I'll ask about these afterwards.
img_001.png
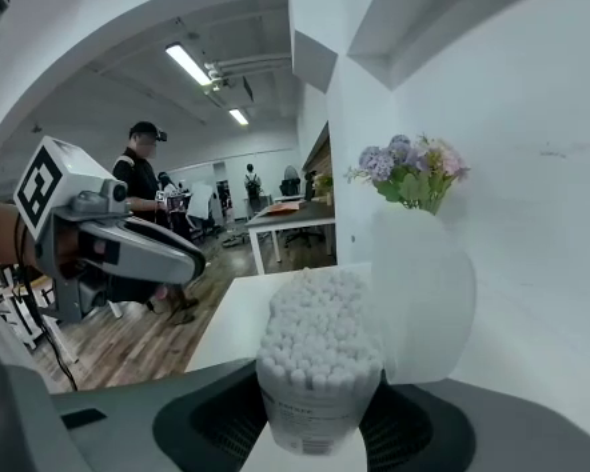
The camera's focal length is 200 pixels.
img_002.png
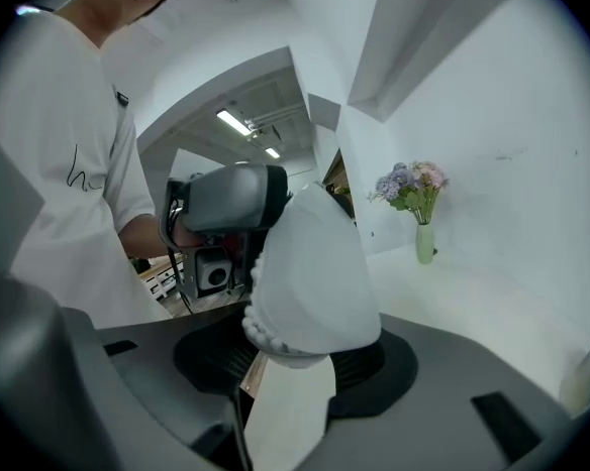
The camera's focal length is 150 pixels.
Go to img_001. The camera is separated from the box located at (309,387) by 5 centimeters.
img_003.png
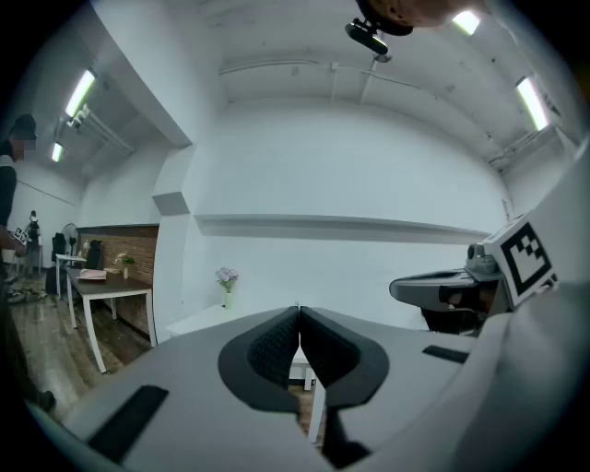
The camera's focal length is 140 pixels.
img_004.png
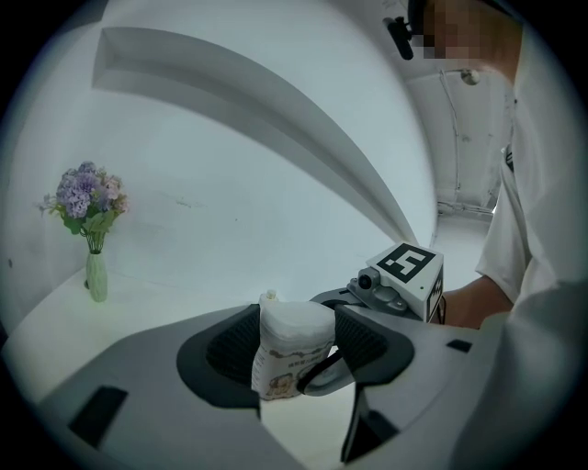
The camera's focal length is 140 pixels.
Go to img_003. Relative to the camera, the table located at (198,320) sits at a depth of 63 centimeters.
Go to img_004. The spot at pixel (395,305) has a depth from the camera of 11 centimeters.
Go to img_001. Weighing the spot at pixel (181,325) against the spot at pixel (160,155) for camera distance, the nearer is the spot at pixel (181,325).
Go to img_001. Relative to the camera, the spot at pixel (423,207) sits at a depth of 35 centimeters.
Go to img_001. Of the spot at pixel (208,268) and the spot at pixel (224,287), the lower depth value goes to the spot at pixel (224,287).
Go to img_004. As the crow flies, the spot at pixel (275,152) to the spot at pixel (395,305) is 55 centimeters.
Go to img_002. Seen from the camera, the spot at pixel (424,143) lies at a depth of 40 centimeters.
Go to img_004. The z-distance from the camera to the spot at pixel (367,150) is 52 centimeters.
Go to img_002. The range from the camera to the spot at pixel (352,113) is 64 centimeters.
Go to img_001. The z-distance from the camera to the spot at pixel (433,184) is 31 centimeters.
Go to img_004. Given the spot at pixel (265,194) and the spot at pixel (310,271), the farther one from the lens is the spot at pixel (310,271).
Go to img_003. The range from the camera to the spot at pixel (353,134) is 114 centimeters.
